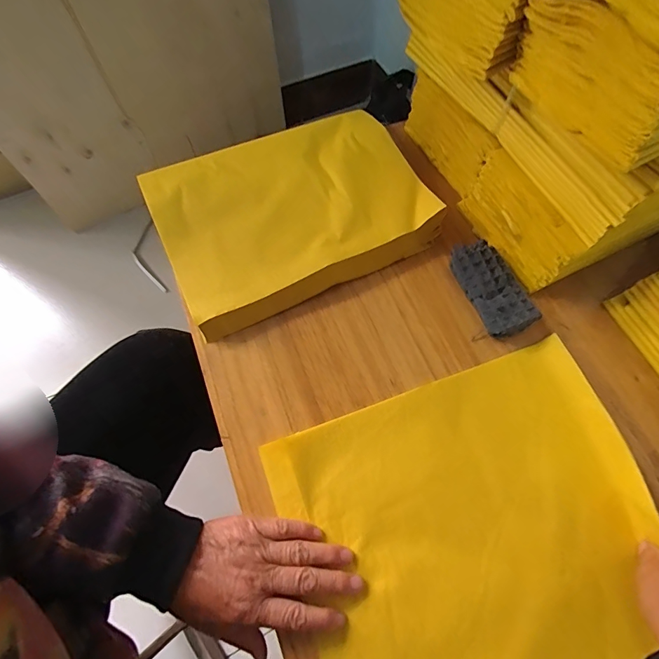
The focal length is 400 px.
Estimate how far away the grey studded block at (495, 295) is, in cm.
43.2
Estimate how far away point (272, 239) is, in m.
0.453
